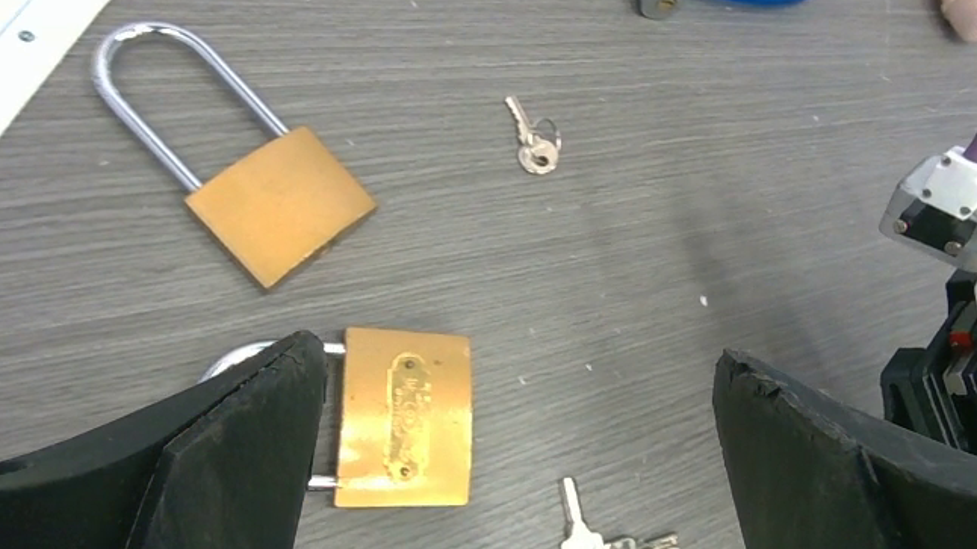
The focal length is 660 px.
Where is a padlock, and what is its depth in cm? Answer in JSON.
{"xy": [286, 198], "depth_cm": 25.0}
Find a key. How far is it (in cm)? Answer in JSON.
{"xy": [584, 543], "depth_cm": 27.5}
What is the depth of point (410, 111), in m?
0.302
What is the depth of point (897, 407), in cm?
25.0
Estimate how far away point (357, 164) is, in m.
0.284
